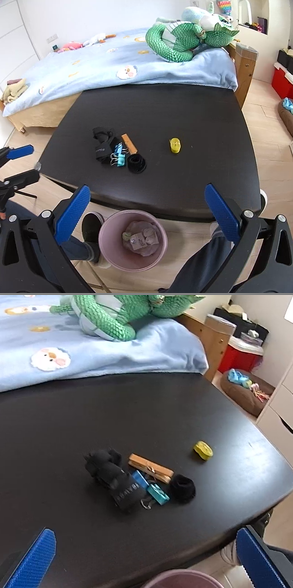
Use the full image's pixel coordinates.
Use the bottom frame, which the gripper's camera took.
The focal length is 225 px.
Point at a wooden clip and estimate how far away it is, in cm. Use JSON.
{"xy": [151, 467], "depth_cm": 29.9}
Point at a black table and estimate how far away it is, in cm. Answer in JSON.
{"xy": [56, 447], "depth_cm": 30.3}
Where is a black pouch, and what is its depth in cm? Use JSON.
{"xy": [116, 482], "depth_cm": 25.6}
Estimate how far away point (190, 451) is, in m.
0.36
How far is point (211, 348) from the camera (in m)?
0.53
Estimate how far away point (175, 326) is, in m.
0.54
